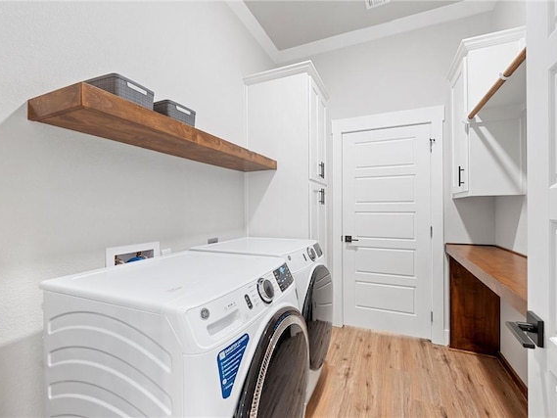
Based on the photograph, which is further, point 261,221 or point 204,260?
point 261,221

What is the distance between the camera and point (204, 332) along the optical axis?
607 millimetres

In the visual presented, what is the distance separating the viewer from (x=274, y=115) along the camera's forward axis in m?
2.24

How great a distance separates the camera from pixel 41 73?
3.21 feet

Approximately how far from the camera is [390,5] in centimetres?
227

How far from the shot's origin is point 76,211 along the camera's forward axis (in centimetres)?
107

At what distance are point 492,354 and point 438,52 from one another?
106 inches

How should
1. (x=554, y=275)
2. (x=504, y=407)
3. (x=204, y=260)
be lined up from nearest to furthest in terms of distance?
(x=554, y=275)
(x=204, y=260)
(x=504, y=407)

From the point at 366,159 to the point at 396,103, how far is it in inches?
23.8

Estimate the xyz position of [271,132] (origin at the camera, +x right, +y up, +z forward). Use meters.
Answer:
(-0.06, 0.66, 2.26)

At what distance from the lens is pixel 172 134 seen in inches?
45.7

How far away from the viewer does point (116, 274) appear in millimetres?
959

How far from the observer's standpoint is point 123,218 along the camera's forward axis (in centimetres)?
126

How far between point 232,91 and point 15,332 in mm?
1950

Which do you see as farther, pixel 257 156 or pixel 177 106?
pixel 257 156

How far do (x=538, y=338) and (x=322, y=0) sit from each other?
262 centimetres

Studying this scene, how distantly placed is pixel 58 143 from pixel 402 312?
2.85 m

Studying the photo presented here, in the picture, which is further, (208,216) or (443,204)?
(443,204)

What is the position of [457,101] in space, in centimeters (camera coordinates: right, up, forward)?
(145, 87, 207)

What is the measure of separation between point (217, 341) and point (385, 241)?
7.57 ft

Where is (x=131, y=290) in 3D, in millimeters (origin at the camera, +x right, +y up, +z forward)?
(-412, -228, 743)

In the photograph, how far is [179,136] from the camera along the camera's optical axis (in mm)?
1195

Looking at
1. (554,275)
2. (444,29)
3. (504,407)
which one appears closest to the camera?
(554,275)
